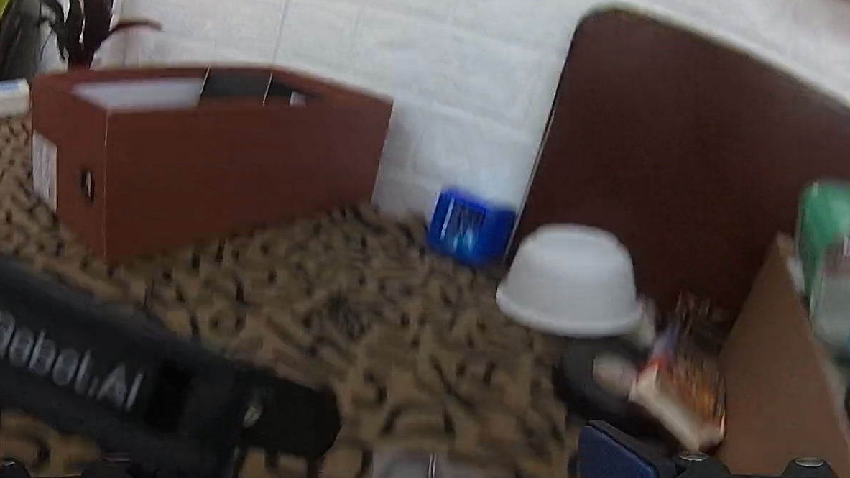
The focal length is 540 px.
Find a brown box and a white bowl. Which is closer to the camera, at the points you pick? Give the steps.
Brown box: pixel (149, 162), depth ≈ 30.8 cm
White bowl: pixel (568, 282), depth ≈ 36.5 cm
Compare the depths: 30.8 < 36.5
Closer to the camera: brown box
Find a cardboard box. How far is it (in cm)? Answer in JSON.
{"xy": [784, 408], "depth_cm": 20.3}
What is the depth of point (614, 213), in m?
0.43
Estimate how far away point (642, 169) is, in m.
0.40
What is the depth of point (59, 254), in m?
0.32
